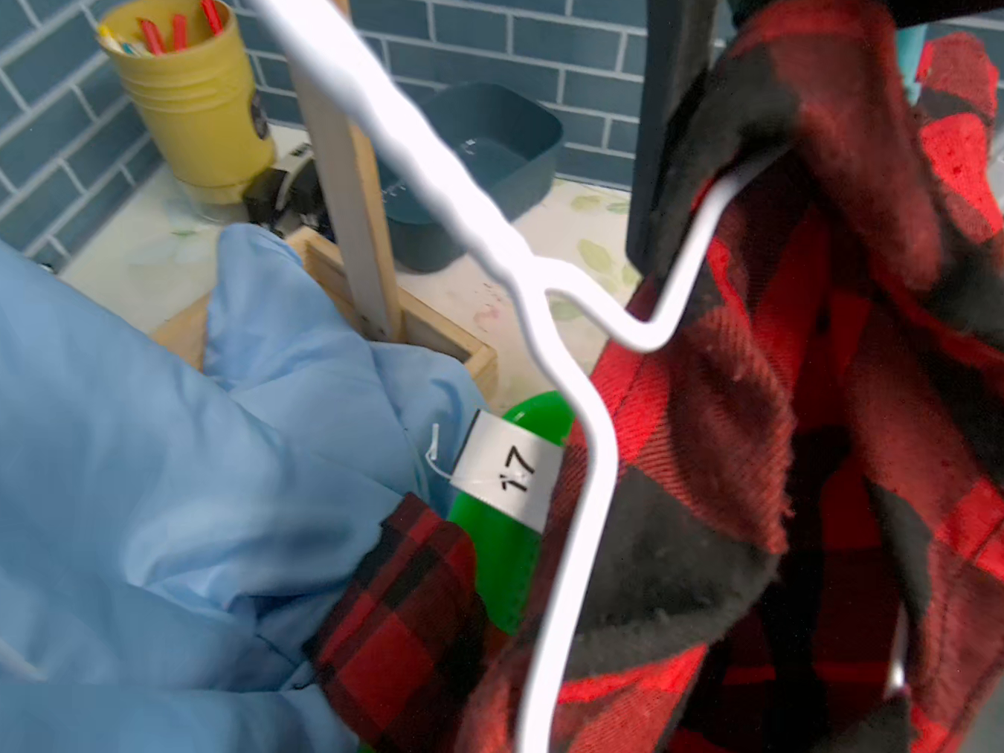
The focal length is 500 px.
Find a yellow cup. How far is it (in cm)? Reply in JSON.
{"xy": [194, 87], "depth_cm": 44.5}
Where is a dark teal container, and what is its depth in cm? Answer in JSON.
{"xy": [502, 133], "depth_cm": 64.0}
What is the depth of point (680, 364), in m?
0.087
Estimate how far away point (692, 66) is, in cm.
7.8
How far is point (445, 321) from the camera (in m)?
0.424
